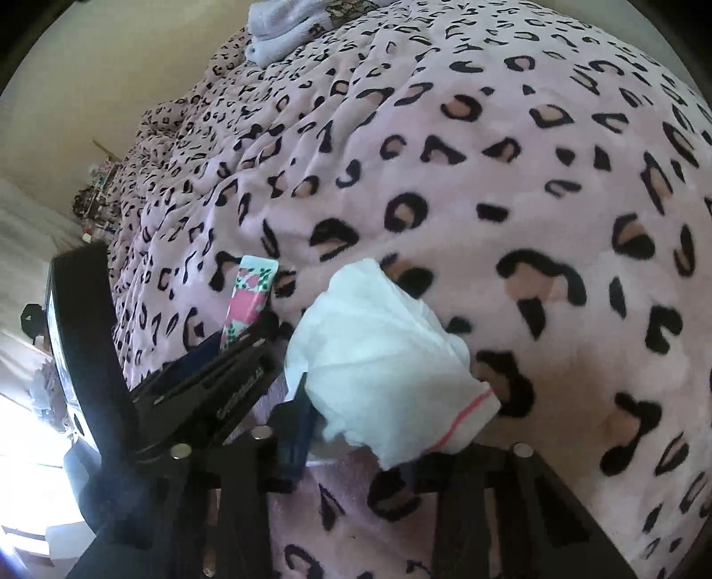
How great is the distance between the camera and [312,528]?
12.4cm

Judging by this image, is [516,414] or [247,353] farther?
[247,353]

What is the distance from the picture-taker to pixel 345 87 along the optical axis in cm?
23.0

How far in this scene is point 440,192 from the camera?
13.7cm

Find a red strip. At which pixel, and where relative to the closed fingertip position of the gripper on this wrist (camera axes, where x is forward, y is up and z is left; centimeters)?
[460, 419], offset (-5.6, 0.3, -3.2)

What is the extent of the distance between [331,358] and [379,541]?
0.355ft

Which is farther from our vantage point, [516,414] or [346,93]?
[346,93]

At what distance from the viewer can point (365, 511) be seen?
114 mm

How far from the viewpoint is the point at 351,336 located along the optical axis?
9.8 centimetres

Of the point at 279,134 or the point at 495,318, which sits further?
the point at 279,134

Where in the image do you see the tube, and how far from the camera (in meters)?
(251,293), 0.180 meters

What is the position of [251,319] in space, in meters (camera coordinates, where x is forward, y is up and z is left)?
(0.178, -0.008, 0.067)

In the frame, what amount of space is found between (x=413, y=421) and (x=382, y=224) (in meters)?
0.115

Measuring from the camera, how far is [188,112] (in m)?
0.585

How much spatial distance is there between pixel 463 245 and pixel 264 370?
0.367 ft

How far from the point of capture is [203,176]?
1.043ft

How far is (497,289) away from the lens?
107 millimetres

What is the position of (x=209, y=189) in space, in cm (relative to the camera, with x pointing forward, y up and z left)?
(30.9, 15.9, 18.9)

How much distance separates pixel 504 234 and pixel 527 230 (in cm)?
1.2
